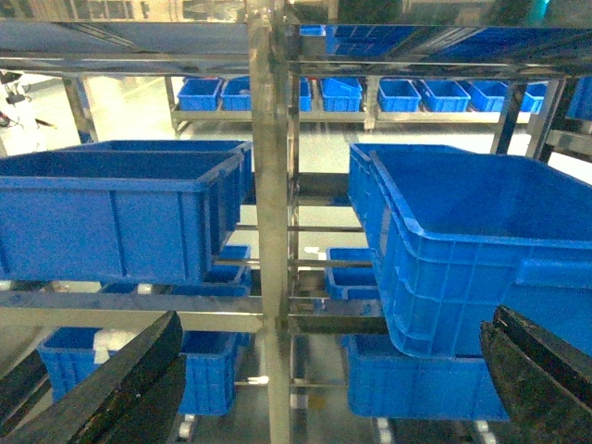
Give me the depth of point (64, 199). 553 millimetres.
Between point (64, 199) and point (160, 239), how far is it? 150 millimetres.
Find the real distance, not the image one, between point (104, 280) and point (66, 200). 139 millimetres.
